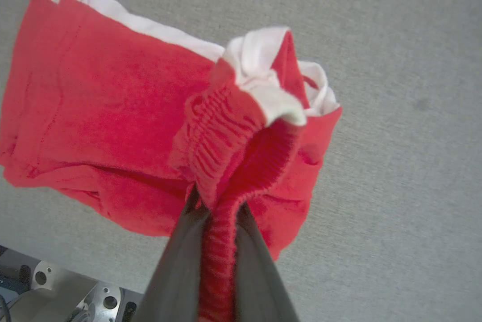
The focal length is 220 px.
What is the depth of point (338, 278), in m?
0.17
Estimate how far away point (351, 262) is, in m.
0.17
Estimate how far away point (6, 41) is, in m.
0.15
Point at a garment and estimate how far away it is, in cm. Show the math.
Pixel: (147, 113)
Edges: (5, 92), (311, 195)
Size in pixels = √((311 − 5)² + (195 − 92)²) = 323 px
Physical size ≈ 22.6 cm
Distance from the camera = focal length × physical size / size in pixels = 220 × 22.6 / 323 = 15.4 cm
